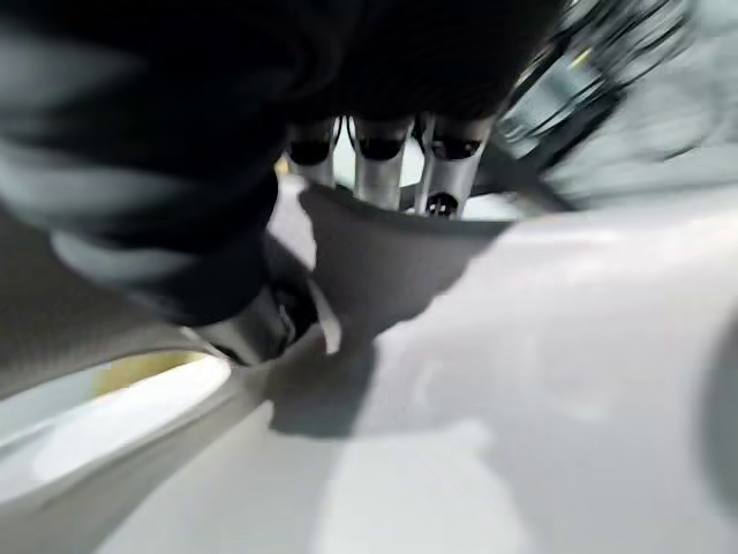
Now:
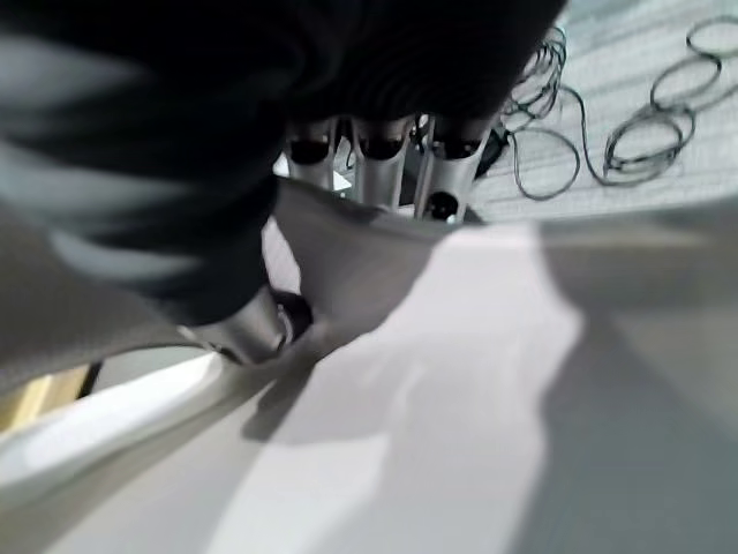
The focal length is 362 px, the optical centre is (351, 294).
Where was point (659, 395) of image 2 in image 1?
out of view
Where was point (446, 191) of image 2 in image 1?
on the gripper
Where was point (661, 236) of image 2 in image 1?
out of view
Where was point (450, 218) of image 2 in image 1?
on the gripper
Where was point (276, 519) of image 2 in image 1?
out of view
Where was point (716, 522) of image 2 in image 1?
out of view
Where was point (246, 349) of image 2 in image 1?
on the gripper
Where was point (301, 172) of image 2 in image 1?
on the gripper
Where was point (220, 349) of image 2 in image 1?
on the gripper
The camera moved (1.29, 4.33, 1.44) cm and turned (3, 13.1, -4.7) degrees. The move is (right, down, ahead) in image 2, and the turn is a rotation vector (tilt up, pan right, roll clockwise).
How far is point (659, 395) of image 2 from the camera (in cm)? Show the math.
In image 1: out of view, so can't triangulate
Estimated depth ≈ 8.4 cm
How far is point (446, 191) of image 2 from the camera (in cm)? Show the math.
In image 1: it moves with the camera, so can't triangulate
Estimated depth ≈ 11.8 cm
